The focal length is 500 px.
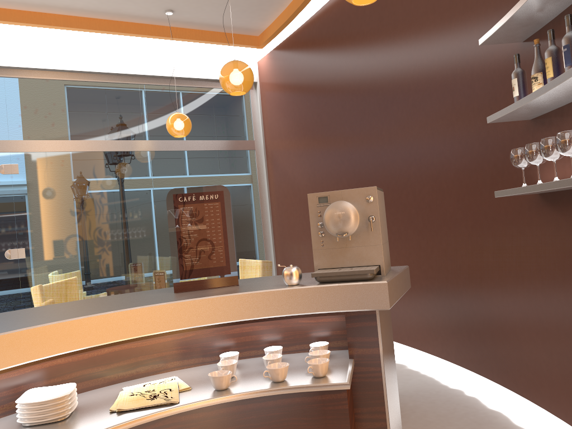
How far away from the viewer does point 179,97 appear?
6850mm

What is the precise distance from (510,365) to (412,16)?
283 centimetres

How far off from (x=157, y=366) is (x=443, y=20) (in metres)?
3.22

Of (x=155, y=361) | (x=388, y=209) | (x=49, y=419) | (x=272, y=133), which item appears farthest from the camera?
(x=272, y=133)

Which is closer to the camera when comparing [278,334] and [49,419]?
[49,419]

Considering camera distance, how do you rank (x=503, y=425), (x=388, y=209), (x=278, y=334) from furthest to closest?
(x=388, y=209), (x=503, y=425), (x=278, y=334)

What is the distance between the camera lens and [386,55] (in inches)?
181

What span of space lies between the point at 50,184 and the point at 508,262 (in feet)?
17.0

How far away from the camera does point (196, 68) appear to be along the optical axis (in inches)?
272

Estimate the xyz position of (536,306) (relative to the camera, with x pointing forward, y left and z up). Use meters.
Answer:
(2.92, -1.48, -0.55)

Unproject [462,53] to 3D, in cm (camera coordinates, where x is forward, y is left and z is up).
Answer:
(351, -125, 114)

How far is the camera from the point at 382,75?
469cm

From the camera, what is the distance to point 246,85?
4.18m

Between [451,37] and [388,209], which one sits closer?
[451,37]

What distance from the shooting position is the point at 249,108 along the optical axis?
734cm

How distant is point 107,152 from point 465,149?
455 cm

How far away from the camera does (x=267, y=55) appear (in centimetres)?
704

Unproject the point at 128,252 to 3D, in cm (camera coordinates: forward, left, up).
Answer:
(640, 203, -49)

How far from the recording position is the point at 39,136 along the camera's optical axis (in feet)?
19.7

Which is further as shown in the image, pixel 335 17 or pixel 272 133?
pixel 272 133

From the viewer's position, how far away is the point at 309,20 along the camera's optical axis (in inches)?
236

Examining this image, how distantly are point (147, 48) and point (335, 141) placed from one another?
9.66ft

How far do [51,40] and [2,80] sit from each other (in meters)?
0.76
